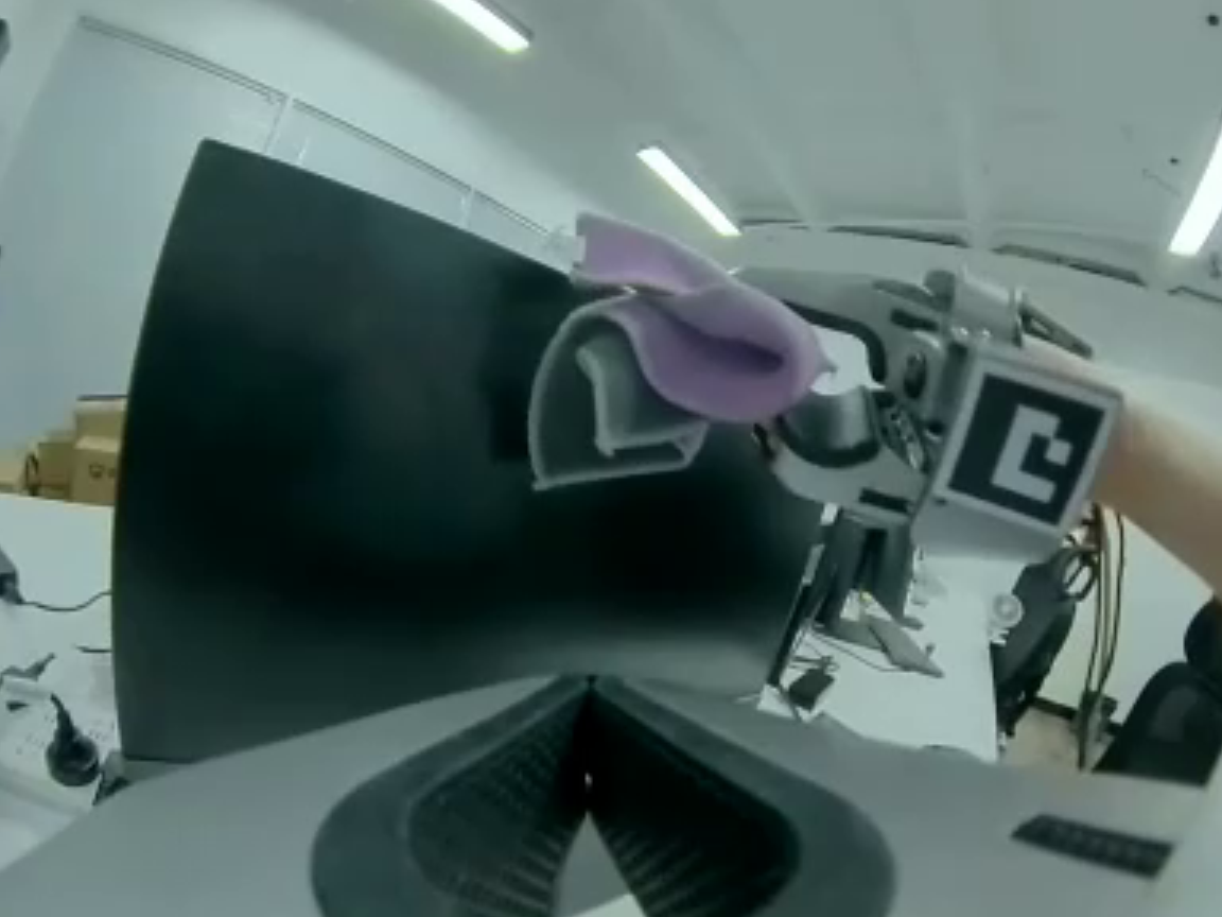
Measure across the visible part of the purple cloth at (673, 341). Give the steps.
Physical span ≈ 5.6 cm
Opposite edges: (649, 382), (718, 268)
Span in pixels = √((718 - 649)² + (382 - 268)²) = 133 px
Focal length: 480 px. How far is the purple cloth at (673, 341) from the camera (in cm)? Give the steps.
Depth = focal length × physical span / span in pixels = 480 × 5.6 / 133 = 20.2 cm
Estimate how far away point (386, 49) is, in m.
2.217
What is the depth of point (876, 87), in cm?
237.5
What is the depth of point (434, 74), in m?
2.449
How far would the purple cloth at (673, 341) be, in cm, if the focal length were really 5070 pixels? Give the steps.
Depth = focal length × physical span / span in pixels = 5070 × 5.6 / 133 = 213.5 cm
